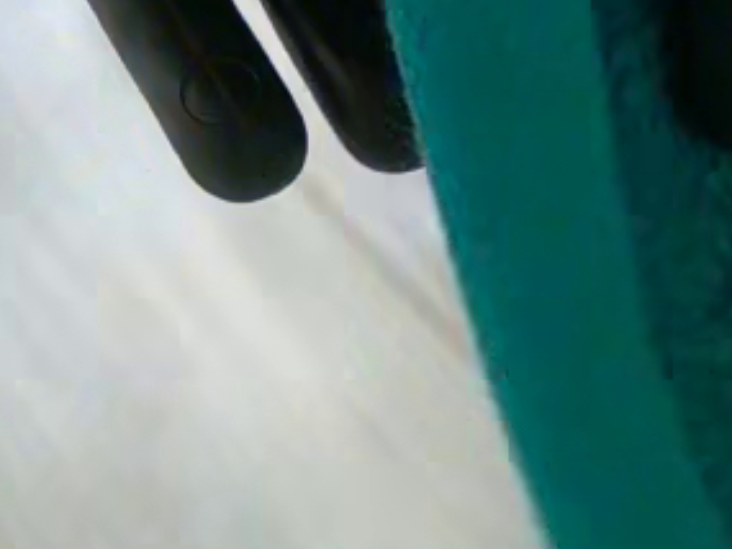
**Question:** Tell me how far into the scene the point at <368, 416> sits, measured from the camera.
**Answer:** Approx. 59.2 centimeters

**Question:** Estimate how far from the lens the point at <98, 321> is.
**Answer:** Approx. 66.0 centimeters

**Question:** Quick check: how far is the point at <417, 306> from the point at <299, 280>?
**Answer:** Approx. 7.9 centimeters

